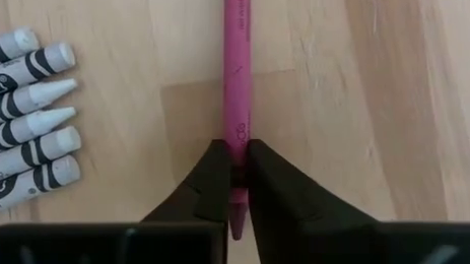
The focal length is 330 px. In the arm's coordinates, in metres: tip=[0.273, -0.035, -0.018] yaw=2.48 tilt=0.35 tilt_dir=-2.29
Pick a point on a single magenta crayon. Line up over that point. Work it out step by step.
Single magenta crayon: pixel (237, 64)
Where the gripper would land: (242, 152)
Gap right in the picture ≈ -0.003 m
Gap up in the picture ≈ 0.028 m
Picture right, in the arm's axes = (cos(yaw), sin(yaw)) = (cos(2.48), sin(2.48)) = (-0.789, 0.614)
Picture up, in the arm's axes = (-sin(yaw), cos(yaw)) = (-0.614, -0.789)
Move = gap right × picture right + gap up × picture up = -0.003 × (-0.789, 0.614) + 0.028 × (-0.614, -0.789) = (-0.015, -0.024) m
Target = tip + move = (0.273, -0.035) + (-0.015, -0.024) = (0.258, -0.059) m
Length of the move = √((-0.015)² + (-0.024)²) = 0.028 m
Already lined up (within 0.02 m)? 0.028 ≥ 0.02, so no
